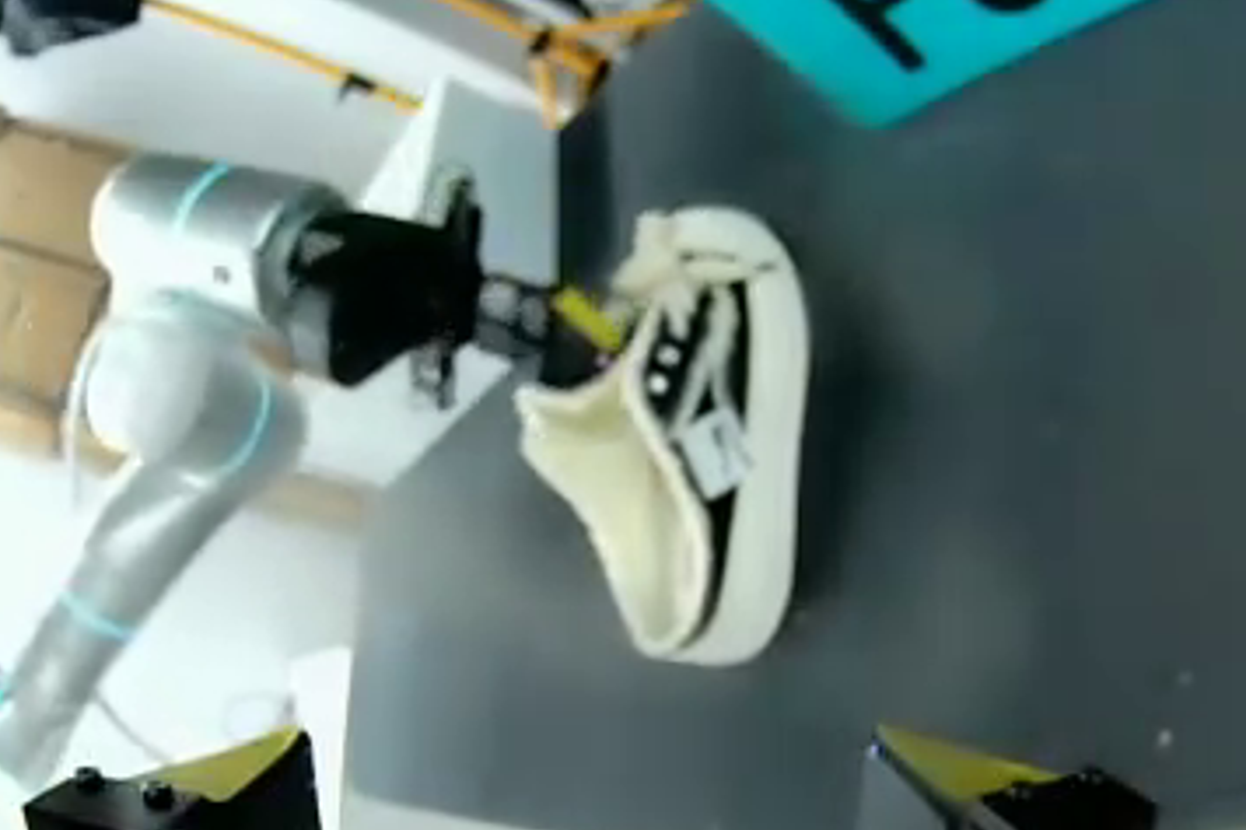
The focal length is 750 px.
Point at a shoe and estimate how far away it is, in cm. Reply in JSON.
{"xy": [673, 457], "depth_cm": 32.9}
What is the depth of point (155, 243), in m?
0.393
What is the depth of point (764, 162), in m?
0.445
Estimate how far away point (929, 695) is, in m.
0.271
